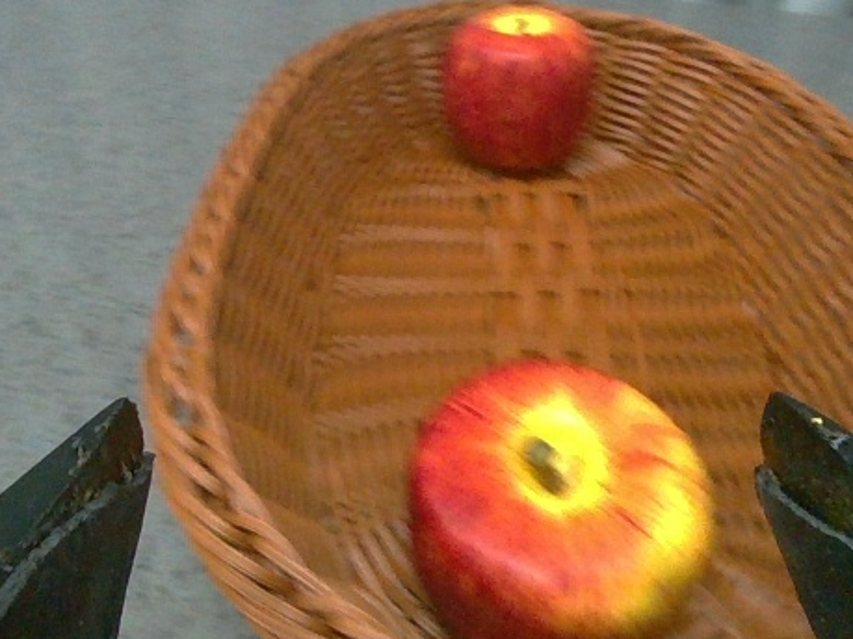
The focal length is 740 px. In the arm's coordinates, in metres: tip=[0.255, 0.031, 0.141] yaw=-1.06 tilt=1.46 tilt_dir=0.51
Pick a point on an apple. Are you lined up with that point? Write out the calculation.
Apple: at (562, 498)
Where the gripper would land if it went straight down: (400, 635)
Offset right in the image ≈ 0.035 m
Offset up in the image ≈ 0.025 m
Image right, in the arm's axes = (cos(yaw), sin(yaw)) = (cos(-1.06), sin(-1.06)) = (0.489, -0.872)
Image up, in the arm's axes = (-sin(yaw), cos(yaw)) = (0.872, 0.489)
Move = offset right * image right + offset up * image up = 0.035 * (0.489, -0.872) + 0.025 * (0.872, 0.489) = (0.039, -0.018) m
Goal = tip + move = (0.255, 0.031) + (0.039, -0.018) = (0.294, 0.013) m
Distance to move = sqrt(0.039^2 + (-0.018)^2) = 0.043 m
Lined up (within 0.02 m)? 0.043 >= 0.02, so no
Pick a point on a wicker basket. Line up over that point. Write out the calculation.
Wicker basket: at (727, 249)
Where the gripper would land if it went straight down: (400, 635)
Offset right in the image ≈ 0.148 m
Offset up in the image ≈ 0.183 m
Image right, in the arm's axes = (cos(yaw), sin(yaw)) = (cos(-1.06), sin(-1.06)) = (0.489, -0.872)
Image up, in the arm's axes = (-sin(yaw), cos(yaw)) = (0.872, 0.489)
Move = offset right * image right + offset up * image up = 0.148 * (0.489, -0.872) + 0.183 * (0.872, 0.489) = (0.232, -0.040) m
Goal = tip + move = (0.255, 0.031) + (0.232, -0.040) = (0.487, -0.009) m
Distance to move = sqrt(0.232^2 + (-0.040)^2) = 0.235 m
Lined up before the move (within 0.02 m)? 0.235 >= 0.02, so no
